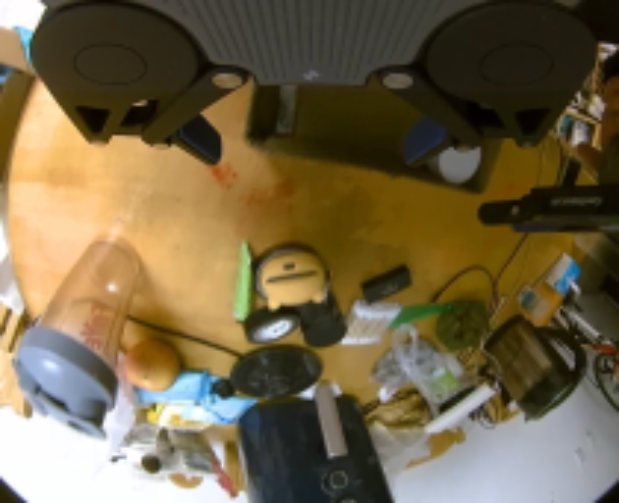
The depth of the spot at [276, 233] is 27.7 cm.
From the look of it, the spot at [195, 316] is 30.9 cm from the camera.
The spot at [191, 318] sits 30.9 cm from the camera.
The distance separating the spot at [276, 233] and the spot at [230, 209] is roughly 5.0 cm.
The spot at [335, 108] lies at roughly 23.0 cm from the camera.
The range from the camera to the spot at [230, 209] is 25.6 cm.
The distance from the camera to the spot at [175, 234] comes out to 25.7 cm.
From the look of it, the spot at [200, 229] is 26.0 cm from the camera.
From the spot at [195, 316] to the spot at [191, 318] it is 0.6 cm.
